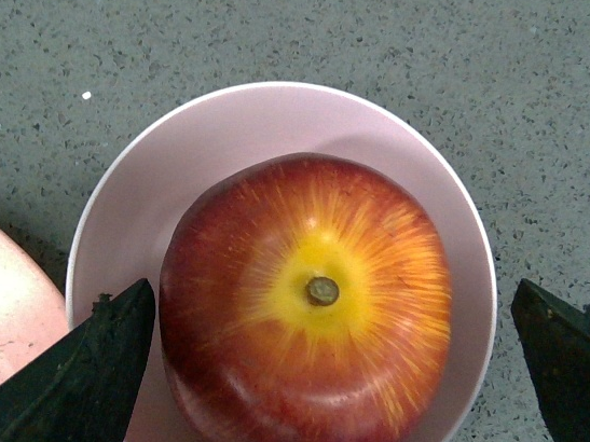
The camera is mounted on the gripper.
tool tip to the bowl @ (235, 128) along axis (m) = 0.054
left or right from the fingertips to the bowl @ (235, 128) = left
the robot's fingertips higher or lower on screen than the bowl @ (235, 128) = lower
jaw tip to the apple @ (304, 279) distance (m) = 0.015
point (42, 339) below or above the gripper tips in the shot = below
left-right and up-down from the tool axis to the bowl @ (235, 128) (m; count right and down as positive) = [-0.027, -0.023]
